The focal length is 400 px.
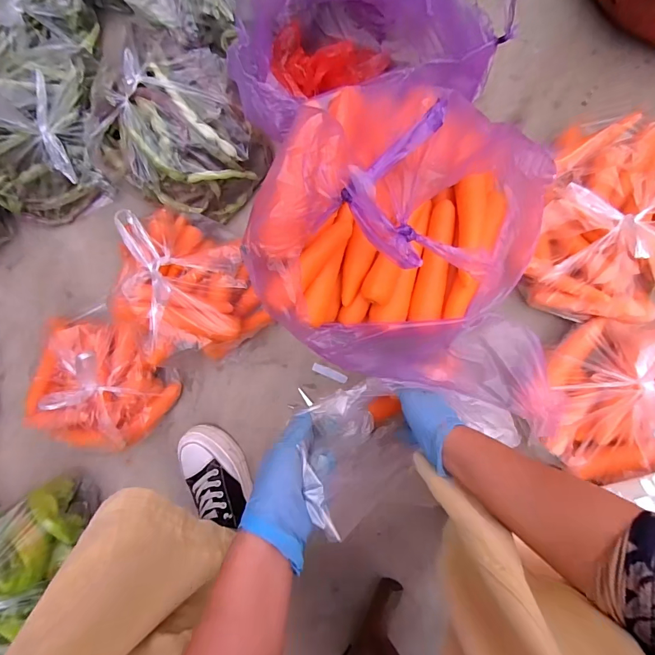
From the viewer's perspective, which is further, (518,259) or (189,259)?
(189,259)

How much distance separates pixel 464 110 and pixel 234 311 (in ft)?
1.353

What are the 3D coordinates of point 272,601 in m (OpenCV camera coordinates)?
(-0.041, 0.205, 0.299)

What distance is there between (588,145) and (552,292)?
0.198m

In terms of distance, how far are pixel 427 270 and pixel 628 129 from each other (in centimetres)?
34.2

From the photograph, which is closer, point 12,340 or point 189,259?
point 189,259

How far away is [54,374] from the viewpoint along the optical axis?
0.651m

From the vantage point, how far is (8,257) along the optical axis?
0.771 m

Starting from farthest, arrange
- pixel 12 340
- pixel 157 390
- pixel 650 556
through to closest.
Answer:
pixel 12 340, pixel 157 390, pixel 650 556

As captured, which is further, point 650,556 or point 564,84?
point 564,84

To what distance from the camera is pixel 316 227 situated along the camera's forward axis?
0.337 m

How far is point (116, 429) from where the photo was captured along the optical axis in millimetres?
631

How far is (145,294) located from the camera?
0.572m

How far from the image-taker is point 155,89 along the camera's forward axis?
0.547m

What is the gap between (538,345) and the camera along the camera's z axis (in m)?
0.464

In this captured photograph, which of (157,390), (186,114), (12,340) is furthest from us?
(12,340)

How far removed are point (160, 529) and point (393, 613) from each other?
39.7 centimetres

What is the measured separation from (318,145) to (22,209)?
654 mm

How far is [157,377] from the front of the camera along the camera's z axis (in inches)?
26.95

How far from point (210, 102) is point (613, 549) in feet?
2.166

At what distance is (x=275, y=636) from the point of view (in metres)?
0.292

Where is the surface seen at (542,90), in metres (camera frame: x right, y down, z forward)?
(0.324, -0.356, 0.602)

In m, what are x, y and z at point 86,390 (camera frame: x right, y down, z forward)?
(-0.374, 0.098, 0.620)
